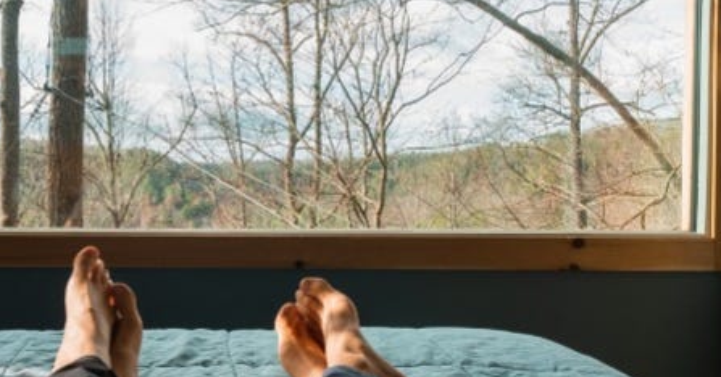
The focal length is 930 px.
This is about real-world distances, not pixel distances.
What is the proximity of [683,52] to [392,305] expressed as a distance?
1066mm

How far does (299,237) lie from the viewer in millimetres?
2521

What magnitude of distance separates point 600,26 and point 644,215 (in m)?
0.53

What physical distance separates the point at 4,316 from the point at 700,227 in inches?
74.1

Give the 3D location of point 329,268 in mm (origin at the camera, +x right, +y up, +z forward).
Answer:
(-89, -209, 2532)

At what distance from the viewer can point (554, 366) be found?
1.62 m

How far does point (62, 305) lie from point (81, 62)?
2.19 feet

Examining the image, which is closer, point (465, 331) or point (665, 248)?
point (465, 331)

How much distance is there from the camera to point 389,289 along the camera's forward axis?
2.56 meters

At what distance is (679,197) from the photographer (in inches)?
110

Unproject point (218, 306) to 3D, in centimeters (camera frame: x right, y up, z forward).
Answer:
(-38, -31, 250)

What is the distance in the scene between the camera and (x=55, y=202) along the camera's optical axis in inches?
98.9

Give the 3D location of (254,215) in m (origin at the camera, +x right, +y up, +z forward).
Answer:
(-0.30, -0.07, 2.62)

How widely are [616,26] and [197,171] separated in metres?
1.23

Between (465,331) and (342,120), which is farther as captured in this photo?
(342,120)

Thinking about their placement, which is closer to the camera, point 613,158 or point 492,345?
point 492,345

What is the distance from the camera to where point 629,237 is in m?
2.67

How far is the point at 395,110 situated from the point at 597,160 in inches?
22.7

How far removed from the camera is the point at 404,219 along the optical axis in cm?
267

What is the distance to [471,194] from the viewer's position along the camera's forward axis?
269 cm

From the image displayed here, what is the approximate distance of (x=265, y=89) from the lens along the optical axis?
2.60 m
